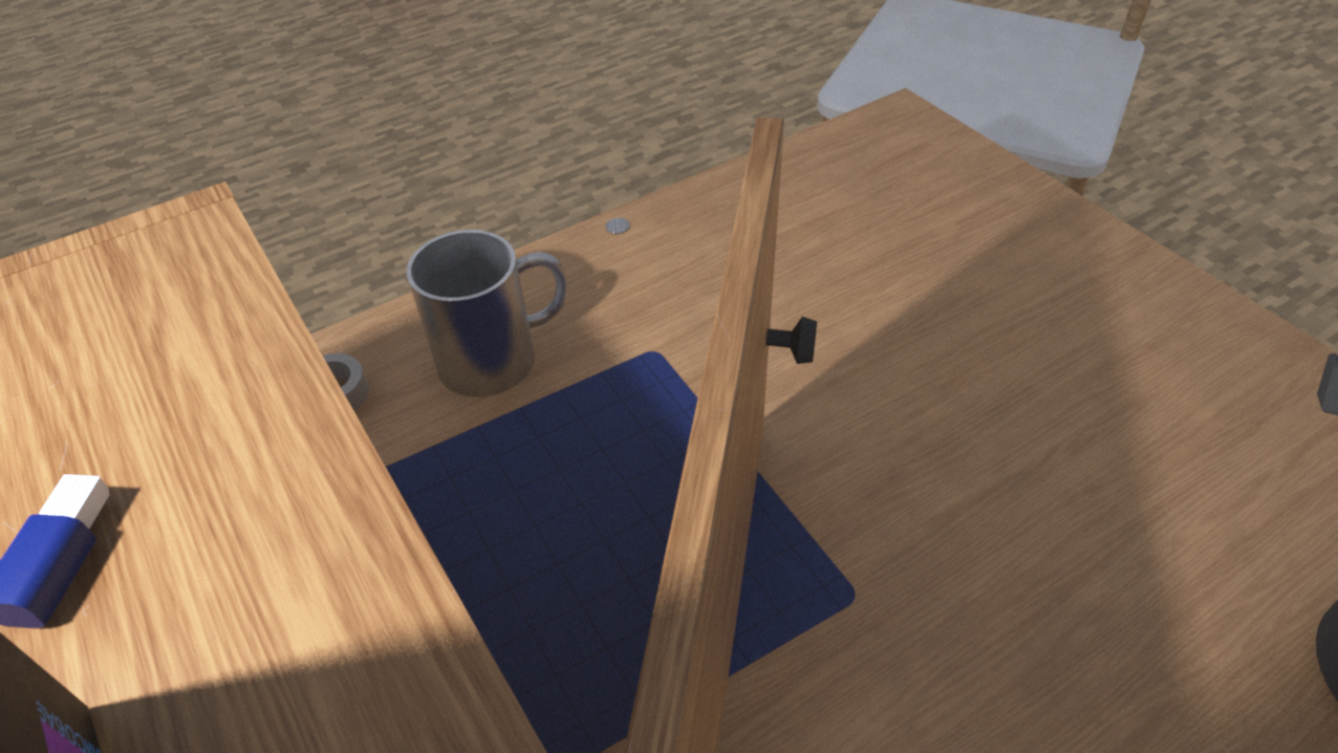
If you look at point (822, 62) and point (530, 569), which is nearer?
point (530, 569)

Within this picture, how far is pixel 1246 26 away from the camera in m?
2.484

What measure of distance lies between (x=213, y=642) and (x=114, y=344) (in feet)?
0.504

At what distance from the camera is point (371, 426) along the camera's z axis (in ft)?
2.198

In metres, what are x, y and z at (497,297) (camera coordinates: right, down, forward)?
(-0.116, -0.053, 0.628)

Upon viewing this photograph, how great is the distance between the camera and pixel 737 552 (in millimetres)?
476

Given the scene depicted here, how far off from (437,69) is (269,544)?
237.6 cm

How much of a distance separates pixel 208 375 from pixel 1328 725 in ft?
1.925

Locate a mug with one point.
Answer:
(483,323)

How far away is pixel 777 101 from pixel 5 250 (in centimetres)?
176.9

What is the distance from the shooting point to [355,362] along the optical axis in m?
0.687

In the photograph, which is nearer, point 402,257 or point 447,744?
point 447,744

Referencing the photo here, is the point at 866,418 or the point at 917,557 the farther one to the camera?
the point at 866,418

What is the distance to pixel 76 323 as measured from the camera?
0.379 metres

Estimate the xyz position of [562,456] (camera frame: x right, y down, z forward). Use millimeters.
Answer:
(-74, 55, 645)

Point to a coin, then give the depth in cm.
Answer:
[617,225], 81.5 cm

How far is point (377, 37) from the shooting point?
2.590 meters

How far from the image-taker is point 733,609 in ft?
1.650

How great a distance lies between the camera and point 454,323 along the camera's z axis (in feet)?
2.069
